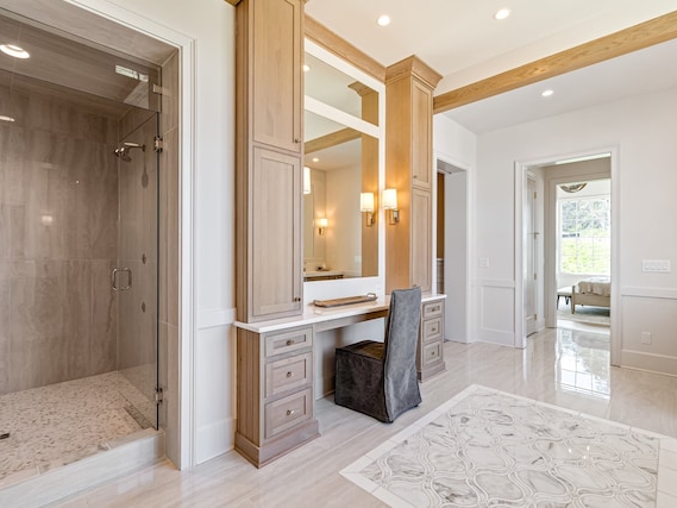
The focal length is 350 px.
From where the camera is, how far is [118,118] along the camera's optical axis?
11.1 ft

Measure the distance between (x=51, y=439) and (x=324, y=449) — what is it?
1.82m

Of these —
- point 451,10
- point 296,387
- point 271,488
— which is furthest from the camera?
point 451,10

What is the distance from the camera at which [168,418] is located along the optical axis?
223 centimetres

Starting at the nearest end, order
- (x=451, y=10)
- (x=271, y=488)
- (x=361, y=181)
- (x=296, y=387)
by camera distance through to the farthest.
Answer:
(x=271, y=488)
(x=296, y=387)
(x=451, y=10)
(x=361, y=181)

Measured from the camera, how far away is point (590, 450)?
7.58 feet

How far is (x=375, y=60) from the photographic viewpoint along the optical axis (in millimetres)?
3523

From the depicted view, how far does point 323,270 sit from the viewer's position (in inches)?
125

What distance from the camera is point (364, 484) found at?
1.95 meters

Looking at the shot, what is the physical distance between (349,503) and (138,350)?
2.17 meters

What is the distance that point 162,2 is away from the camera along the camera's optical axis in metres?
2.03

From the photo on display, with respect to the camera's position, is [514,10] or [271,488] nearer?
[271,488]

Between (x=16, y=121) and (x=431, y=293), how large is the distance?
431cm

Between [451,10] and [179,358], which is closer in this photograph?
[179,358]

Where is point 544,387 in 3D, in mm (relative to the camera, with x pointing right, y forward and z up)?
(1993, 3387, -1290)

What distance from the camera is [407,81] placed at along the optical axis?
362cm

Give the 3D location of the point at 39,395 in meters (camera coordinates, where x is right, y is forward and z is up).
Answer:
(-2.63, 3.05, -1.25)

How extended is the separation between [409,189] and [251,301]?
2.10 meters

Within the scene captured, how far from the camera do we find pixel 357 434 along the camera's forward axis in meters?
2.48

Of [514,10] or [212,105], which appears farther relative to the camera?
[514,10]

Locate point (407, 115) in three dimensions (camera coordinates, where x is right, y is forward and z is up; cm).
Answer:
(72, 363, 144)

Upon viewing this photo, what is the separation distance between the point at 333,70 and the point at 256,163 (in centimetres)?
154

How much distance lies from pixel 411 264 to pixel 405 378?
120 centimetres
